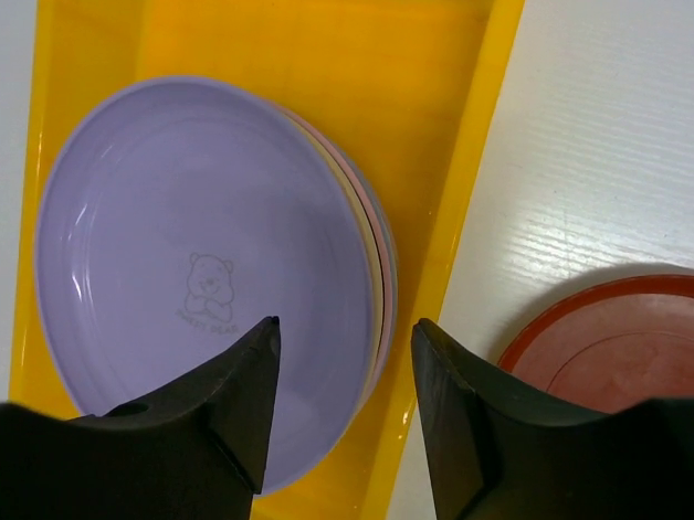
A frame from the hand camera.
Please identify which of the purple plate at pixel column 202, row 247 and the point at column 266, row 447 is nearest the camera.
the point at column 266, row 447
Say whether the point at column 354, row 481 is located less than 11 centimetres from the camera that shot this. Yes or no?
no
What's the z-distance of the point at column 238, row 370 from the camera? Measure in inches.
~4 inches
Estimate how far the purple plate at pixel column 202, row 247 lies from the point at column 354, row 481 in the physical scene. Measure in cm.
~17 centimetres
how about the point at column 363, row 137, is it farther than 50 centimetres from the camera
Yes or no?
no
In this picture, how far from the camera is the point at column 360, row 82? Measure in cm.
~25 centimetres
